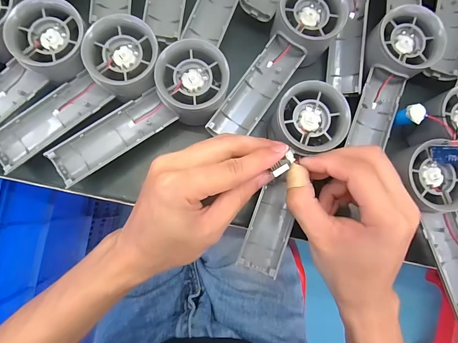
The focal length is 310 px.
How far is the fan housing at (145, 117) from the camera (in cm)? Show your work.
Opposite edges: (65, 187), (221, 51)
Actual size: about 16.5 cm
Size in the image = sqrt((221 - 65)^2 + (187 - 51)^2) = 207 px
Distance = focal length * actual size / size in the image = 310 * 16.5 / 207 = 24.7 cm
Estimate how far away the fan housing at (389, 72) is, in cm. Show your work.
Opposite edges: (430, 10), (345, 146)
Actual size: about 14.2 cm
Size in the image = sqrt((430 - 345)^2 + (146 - 10)^2) = 160 px
Distance = focal length * actual size / size in the image = 310 * 14.2 / 160 = 27.5 cm
